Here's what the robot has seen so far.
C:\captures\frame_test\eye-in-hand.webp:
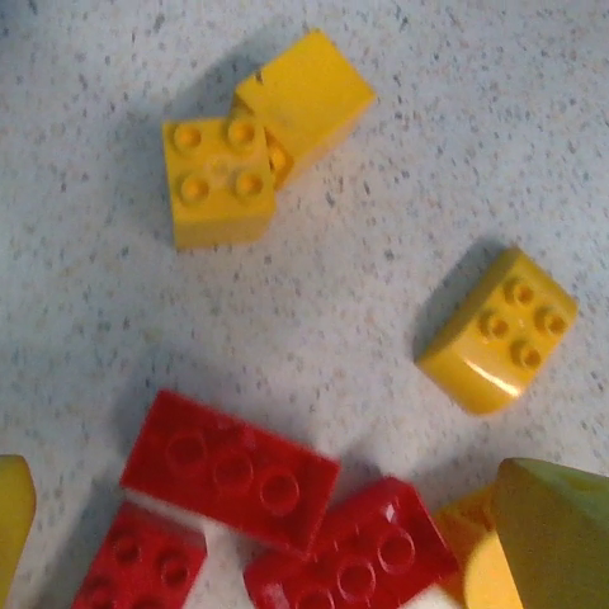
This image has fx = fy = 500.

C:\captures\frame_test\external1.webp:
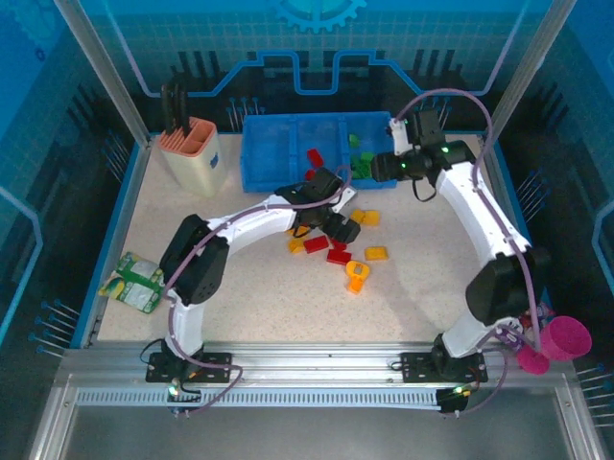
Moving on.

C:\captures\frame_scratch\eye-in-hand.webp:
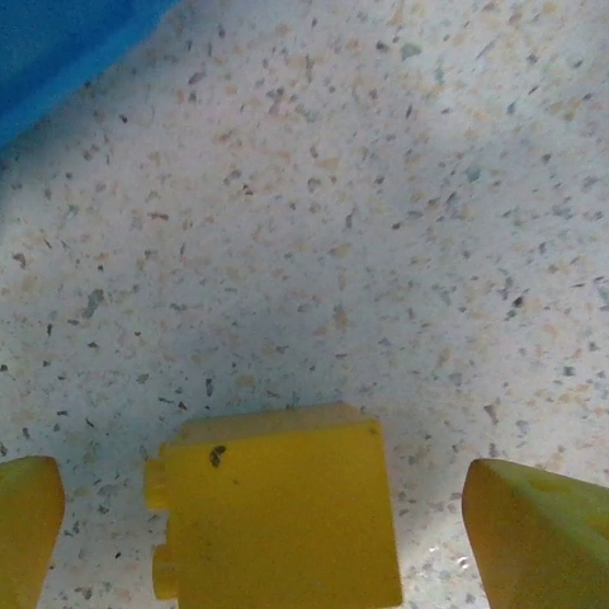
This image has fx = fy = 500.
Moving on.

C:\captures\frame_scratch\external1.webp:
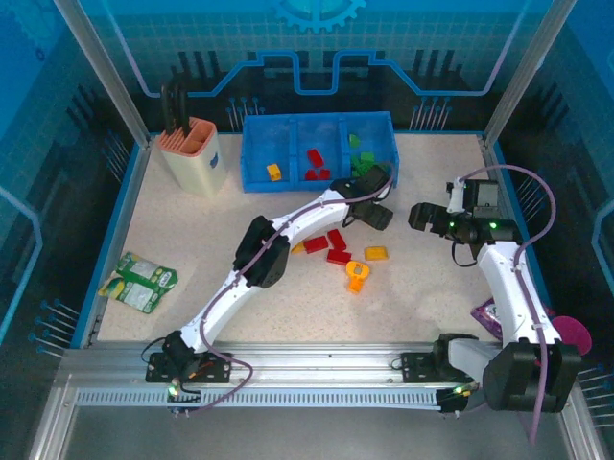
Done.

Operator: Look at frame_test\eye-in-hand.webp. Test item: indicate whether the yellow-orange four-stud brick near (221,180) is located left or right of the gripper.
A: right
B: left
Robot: B
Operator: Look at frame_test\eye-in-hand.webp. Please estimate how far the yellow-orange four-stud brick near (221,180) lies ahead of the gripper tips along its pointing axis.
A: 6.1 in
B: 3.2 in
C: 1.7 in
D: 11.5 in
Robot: B
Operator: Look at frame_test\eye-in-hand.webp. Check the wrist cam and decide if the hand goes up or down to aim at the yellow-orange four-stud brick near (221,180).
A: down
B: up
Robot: B
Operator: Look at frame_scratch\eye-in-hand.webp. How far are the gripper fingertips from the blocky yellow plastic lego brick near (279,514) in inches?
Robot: 0.4 in
